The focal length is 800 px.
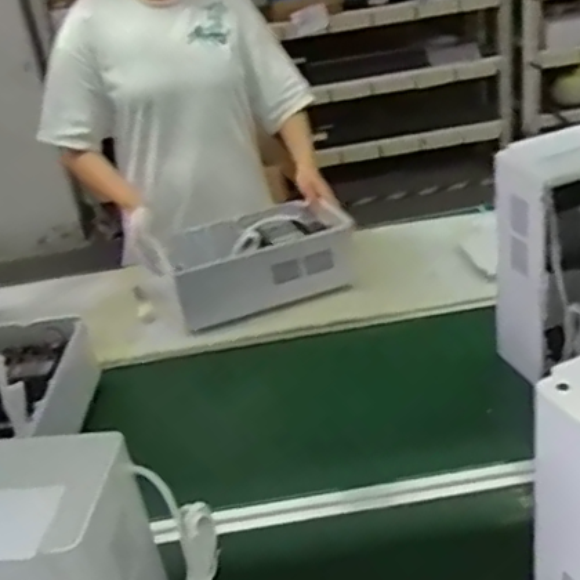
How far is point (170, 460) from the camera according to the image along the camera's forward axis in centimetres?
149.4

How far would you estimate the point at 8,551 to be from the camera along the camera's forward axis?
603 mm

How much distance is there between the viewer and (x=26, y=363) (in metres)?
1.335

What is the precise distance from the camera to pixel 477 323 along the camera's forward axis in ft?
4.816

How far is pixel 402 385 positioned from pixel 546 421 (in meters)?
0.833

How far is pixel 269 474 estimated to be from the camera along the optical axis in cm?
152.2

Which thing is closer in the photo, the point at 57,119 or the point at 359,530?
the point at 359,530

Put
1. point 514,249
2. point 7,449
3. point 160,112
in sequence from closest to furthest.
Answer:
point 7,449
point 514,249
point 160,112

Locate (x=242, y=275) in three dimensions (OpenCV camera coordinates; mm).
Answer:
(-88, -27, 1486)

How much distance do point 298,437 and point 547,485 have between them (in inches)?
33.35

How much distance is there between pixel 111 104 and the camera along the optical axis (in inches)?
66.35

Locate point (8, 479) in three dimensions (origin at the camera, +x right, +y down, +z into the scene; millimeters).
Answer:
(-238, 161, 684)

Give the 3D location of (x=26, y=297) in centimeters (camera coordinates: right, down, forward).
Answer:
(-58.0, 1.7, 177.2)

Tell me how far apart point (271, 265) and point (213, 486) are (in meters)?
0.429

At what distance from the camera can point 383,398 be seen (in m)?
1.516

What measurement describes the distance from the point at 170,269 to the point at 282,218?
262 millimetres

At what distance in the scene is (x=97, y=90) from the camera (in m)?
1.671

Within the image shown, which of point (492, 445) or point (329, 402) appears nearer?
point (492, 445)

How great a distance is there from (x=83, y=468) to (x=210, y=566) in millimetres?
156

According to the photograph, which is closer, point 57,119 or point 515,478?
point 515,478

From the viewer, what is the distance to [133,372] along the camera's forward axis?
1.463 m

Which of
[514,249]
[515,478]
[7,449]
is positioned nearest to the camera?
[7,449]

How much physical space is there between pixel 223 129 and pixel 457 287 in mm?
598
